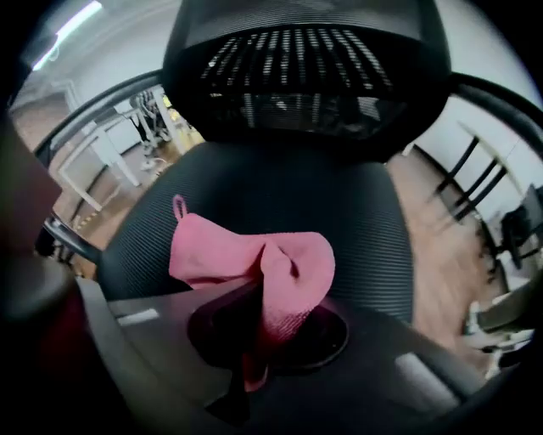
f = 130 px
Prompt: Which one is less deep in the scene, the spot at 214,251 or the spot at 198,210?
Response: The spot at 214,251

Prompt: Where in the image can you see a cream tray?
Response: No cream tray in this image

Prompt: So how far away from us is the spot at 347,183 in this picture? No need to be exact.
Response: Roughly 17cm

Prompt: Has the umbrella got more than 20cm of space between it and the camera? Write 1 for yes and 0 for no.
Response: Can't see any umbrella

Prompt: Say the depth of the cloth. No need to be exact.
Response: Roughly 10cm

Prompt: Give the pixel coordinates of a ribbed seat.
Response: 280,183

